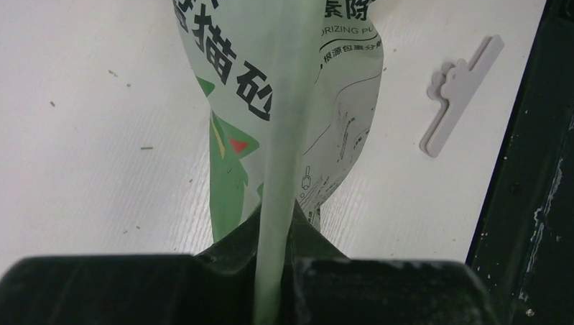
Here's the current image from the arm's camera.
How far would I have to move to get from the point at (x=253, y=144) to the point at (x=561, y=242) in a straight line? Report lengths in mm. No need to be exact. Don't use digits.

three hundred seventy-eight millimetres

How far would I have to move to get from the point at (x=153, y=30) to the point at (x=542, y=91) in a straight line? Report lengths in mm. No need to be exact. Don't use digits.

four hundred nineteen millimetres

How far would I have to move to get from the point at (x=391, y=97) to the point at (x=96, y=147) in a straight line? Report lengths in mm. No need to be exact. Don't use digits.

two hundred ninety-four millimetres

Depth of the point at (x=391, y=97) from the viewer? Report lengths in mm. No need to be exact. Don't use digits.

three hundred twenty-three millimetres

camera to the point at (x=188, y=85) distance pls
Report lengths in mm. No need to be exact. Don't use digits.

three hundred four millimetres

Camera distance of the point at (x=542, y=91)? Report lengths in mm. No need to be exact. Don't use digits.

three hundred thirty-nine millimetres

Camera distance of the point at (x=96, y=147)? Report lengths in mm. No need to be exact. Don't use digits.

two hundred ninety-four millimetres

What distance is the point at (x=561, y=242) from the camera at? Report lengths in mm. No need to be exact. Don't use digits.

three hundred thirty-three millimetres

